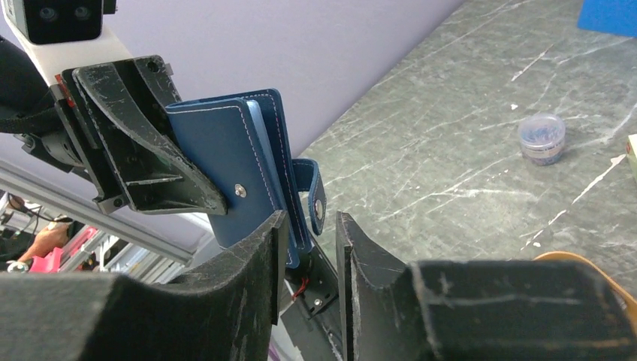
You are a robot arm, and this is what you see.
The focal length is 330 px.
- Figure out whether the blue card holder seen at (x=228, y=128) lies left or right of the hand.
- left
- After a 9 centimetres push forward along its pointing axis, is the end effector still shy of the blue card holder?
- no
